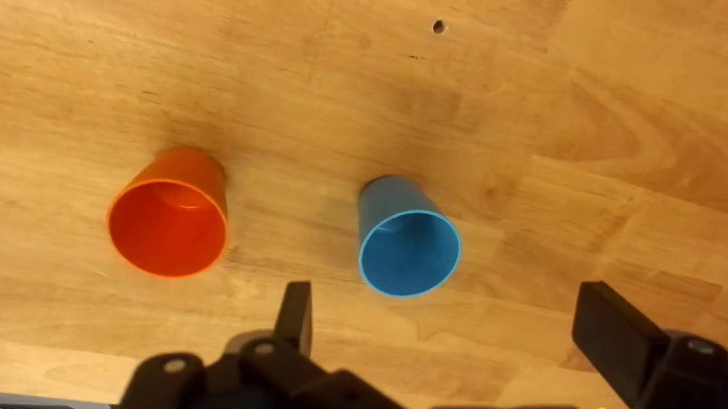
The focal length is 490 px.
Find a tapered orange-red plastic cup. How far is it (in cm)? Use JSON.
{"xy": [169, 211], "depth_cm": 40.6}
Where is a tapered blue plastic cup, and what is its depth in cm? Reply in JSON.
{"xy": [409, 237], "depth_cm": 42.9}
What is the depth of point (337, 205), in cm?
42.9
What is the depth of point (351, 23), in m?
0.353
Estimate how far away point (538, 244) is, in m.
0.478
